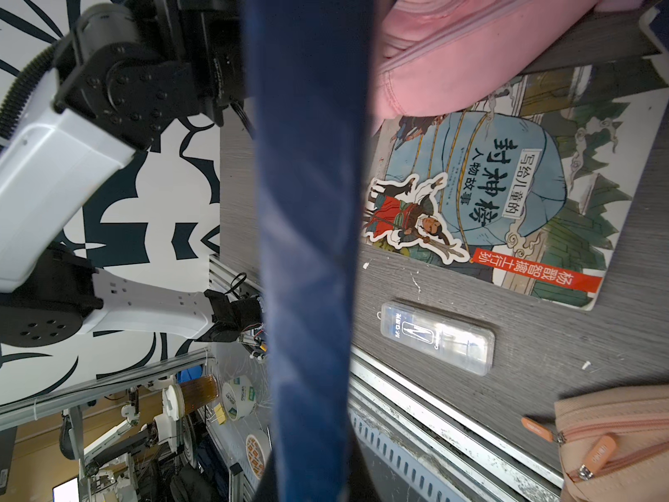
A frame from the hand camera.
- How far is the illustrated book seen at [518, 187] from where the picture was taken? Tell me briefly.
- The depth of the illustrated book seen at [518, 187] is 265 mm.
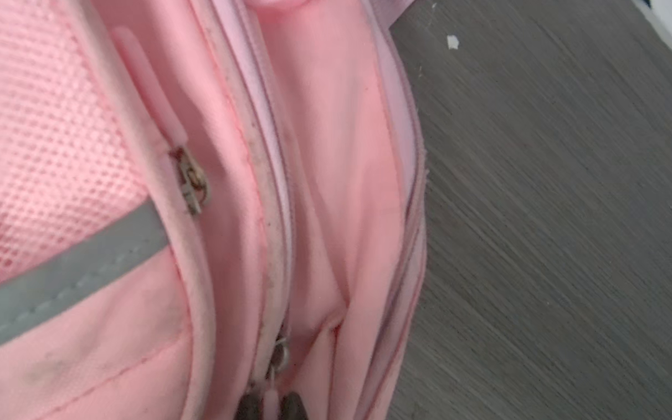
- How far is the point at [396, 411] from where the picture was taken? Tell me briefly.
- The depth of the point at [396, 411] is 189 mm.
